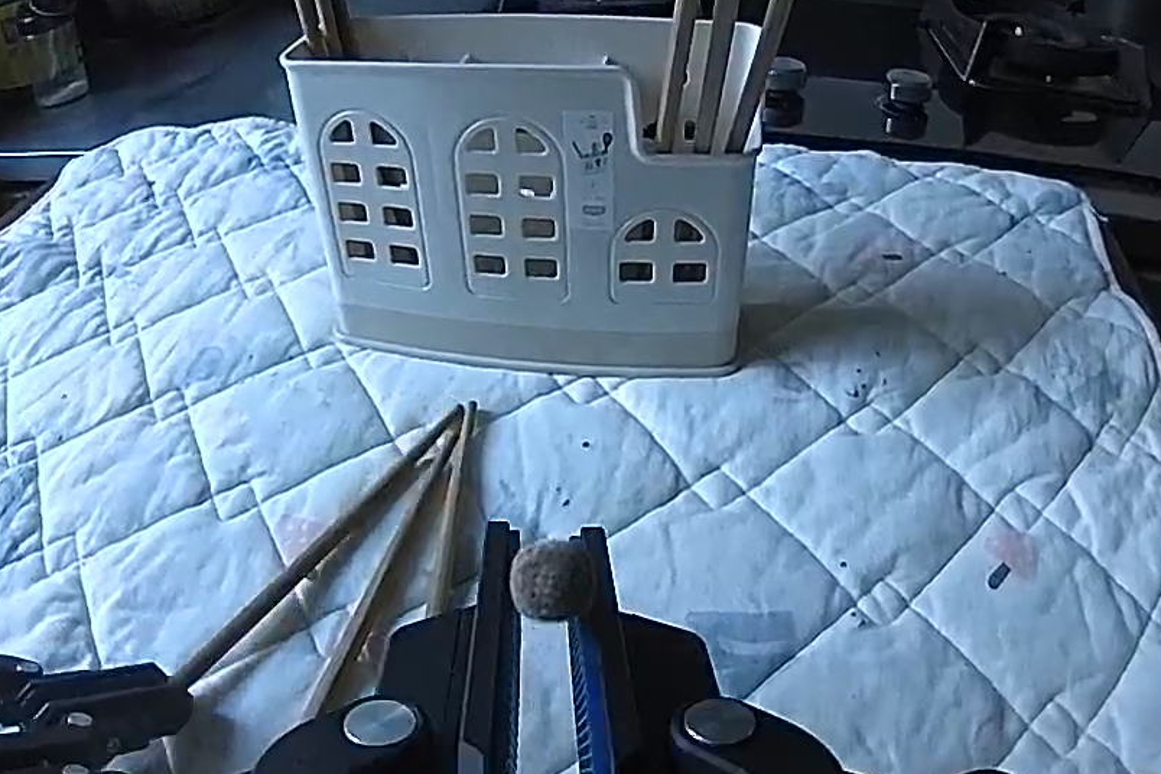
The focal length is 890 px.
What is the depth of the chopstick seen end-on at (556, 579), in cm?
11.0
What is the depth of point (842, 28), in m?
0.875
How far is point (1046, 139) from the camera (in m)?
0.640
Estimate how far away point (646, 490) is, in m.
0.336
